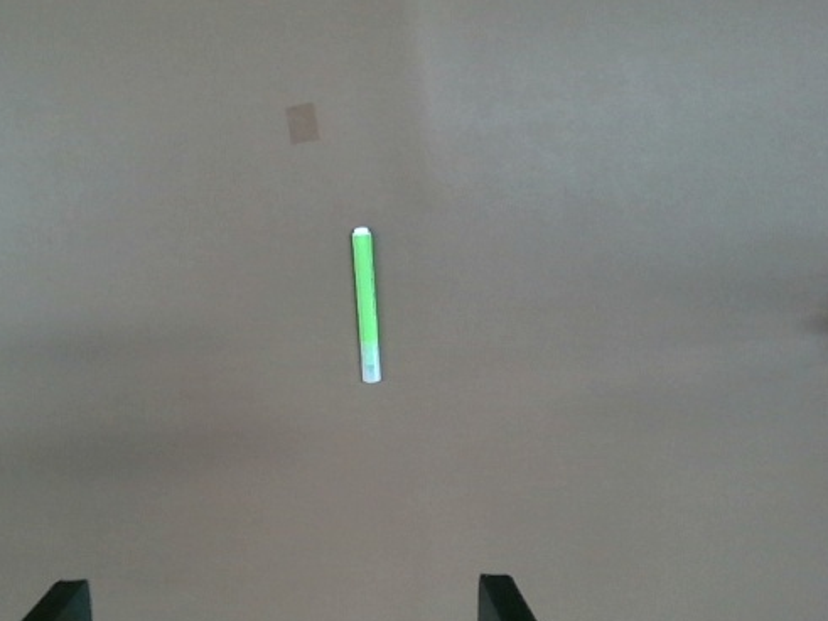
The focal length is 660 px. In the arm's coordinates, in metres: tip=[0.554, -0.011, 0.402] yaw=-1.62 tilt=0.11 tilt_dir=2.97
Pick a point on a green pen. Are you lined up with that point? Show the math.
Green pen: at (365, 306)
Going straight down, the gripper lands at: (323, 320)
Offset right in the picture ≈ 0.035 m
Offset up in the picture ≈ 0.012 m
Picture right, in the arm's axes = (cos(yaw), sin(yaw)) = (cos(-1.62), sin(-1.62)) = (-0.049, -0.999)
Picture up, in the arm's axes = (-sin(yaw), cos(yaw)) = (0.999, -0.049)
Move = offset right × picture right + offset up × picture up = 0.035 × (-0.049, -0.999) + 0.012 × (0.999, -0.049) = (0.010, -0.036) m
Goal = tip + move = (0.554, -0.011) + (0.010, -0.036) = (0.564, -0.047) m
Distance to move = √(0.010² + (-0.036)²) = 0.037 m
Lined up (within 0.02 m)? 0.037 ≥ 0.02, so no
